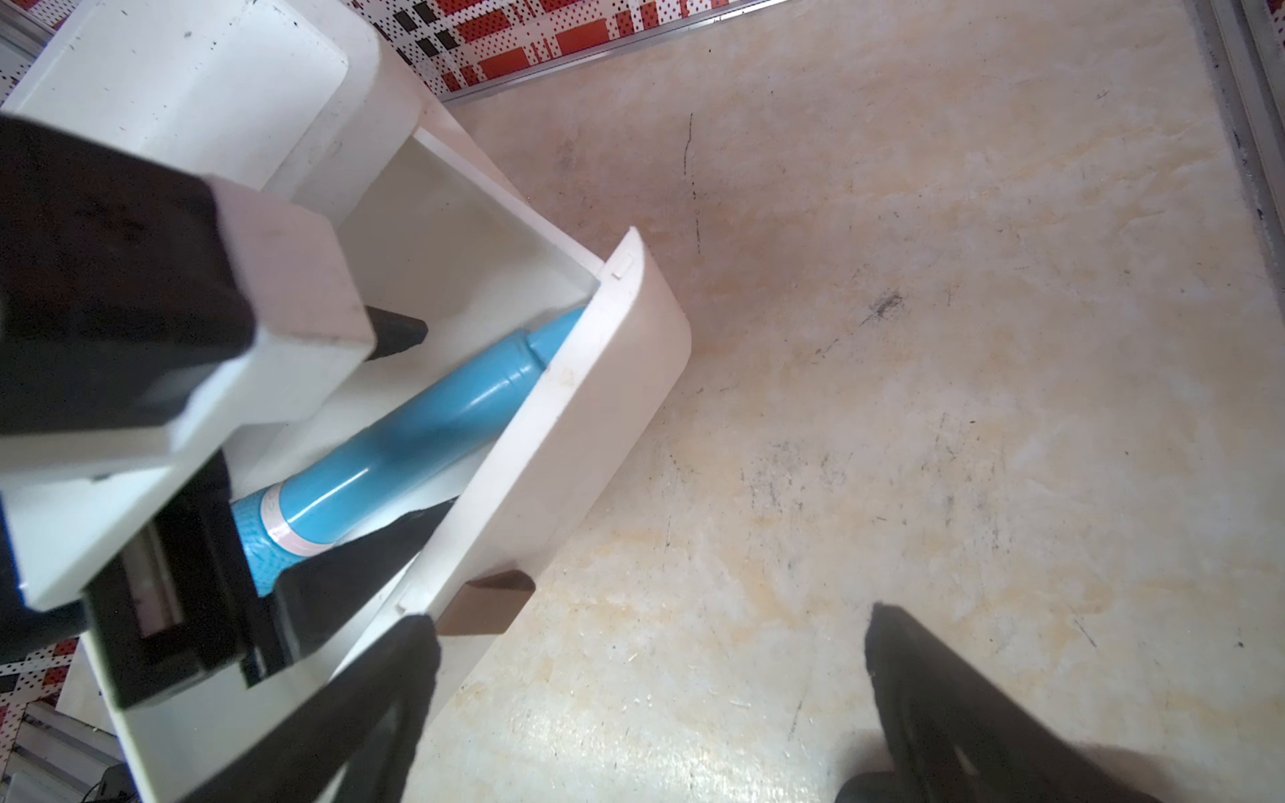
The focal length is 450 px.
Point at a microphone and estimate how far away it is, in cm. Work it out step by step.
Position in the image: (418, 439)
Opposite edges: (394, 410), (437, 474)
Apparent size = sqrt((437 - 394)^2 + (474 - 410)^2) = 77 px
True size ≈ 3.5 cm
Depth = focal length * true size / apparent size = 450 * 3.5 / 77 = 20.5 cm
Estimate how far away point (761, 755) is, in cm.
28.7
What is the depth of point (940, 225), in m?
0.336
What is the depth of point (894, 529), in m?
0.294
